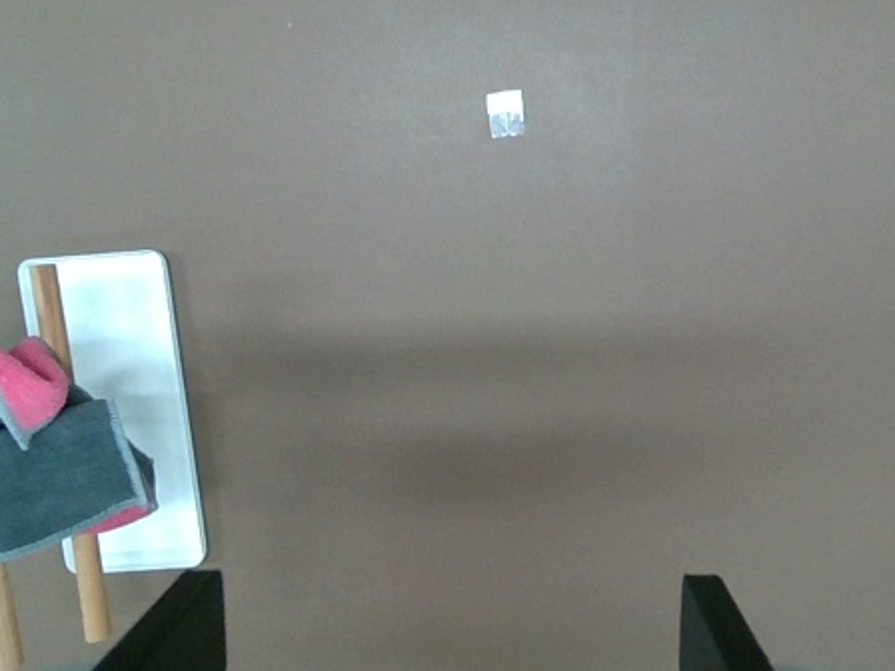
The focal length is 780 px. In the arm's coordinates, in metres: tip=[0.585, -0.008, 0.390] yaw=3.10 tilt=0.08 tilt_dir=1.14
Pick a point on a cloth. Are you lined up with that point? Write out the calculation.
Cloth: pixel (0, 458)
Where the gripper would land: (507, 293)
Offset right in the image: about -0.281 m
Offset up in the image: about -0.064 m
Image right, in the arm's axes = (cos(yaw), sin(yaw)) = (cos(3.10), sin(3.10)) = (-0.999, 0.042)
Image up, in the arm's axes = (-sin(yaw), cos(yaw)) = (-0.042, -0.999)
Move = offset right * image right + offset up * image up = -0.281 * (-0.999, 0.042) + (-0.064) * (-0.042, -0.999) = (0.283, 0.052) m
Target = tip + move = (0.585, -0.008) + (0.283, 0.052) = (0.868, 0.044) m
Distance to move = sqrt(0.283^2 + 0.052^2) = 0.288 m
Lined up (within 0.02 m)? 0.288 >= 0.02, so no
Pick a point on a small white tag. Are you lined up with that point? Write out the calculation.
Small white tag: pixel (504, 114)
Where the gripper would land: (507, 293)
Offset right in the image: about 0.001 m
Offset up in the image: about 0.126 m
Image right, in the arm's axes = (cos(yaw), sin(yaw)) = (cos(3.10), sin(3.10)) = (-0.999, 0.042)
Image up, in the arm's axes = (-sin(yaw), cos(yaw)) = (-0.042, -0.999)
Move = offset right * image right + offset up * image up = 0.001 * (-0.999, 0.042) + 0.126 * (-0.042, -0.999) = (-0.006, -0.126) m
Target = tip + move = (0.585, -0.008) + (-0.006, -0.126) = (0.579, -0.134) m
Distance to move = sqrt((-0.006)^2 + (-0.126)^2) = 0.126 m
Lined up (within 0.02 m)? 0.126 >= 0.02, so no
